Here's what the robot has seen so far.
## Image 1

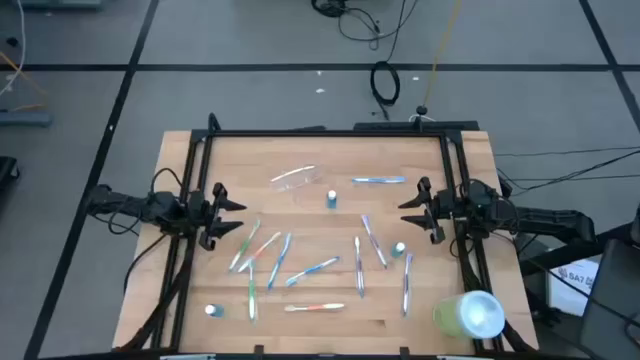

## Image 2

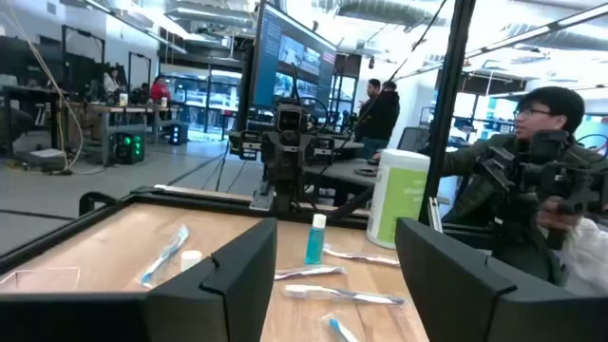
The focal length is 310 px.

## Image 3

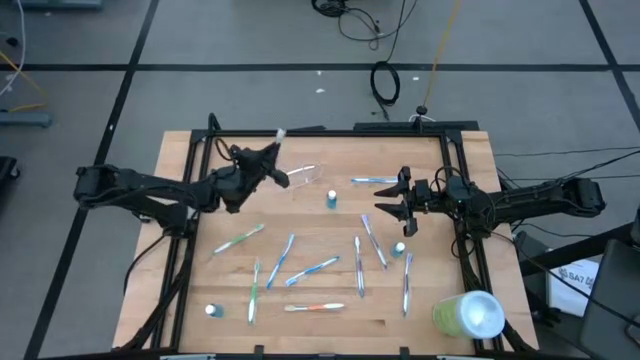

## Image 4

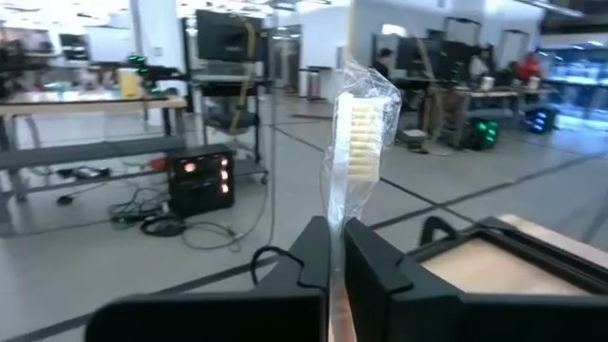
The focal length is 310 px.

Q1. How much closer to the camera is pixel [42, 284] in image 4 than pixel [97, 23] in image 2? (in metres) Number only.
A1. 3.13

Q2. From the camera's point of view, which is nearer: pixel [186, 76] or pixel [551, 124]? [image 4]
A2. pixel [186, 76]

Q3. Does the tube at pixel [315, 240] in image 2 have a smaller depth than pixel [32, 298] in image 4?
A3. Yes

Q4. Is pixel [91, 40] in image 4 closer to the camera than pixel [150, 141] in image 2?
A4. Yes

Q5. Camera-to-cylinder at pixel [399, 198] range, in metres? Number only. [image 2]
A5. 0.65

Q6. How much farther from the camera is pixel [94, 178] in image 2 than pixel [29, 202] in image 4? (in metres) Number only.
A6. 1.23

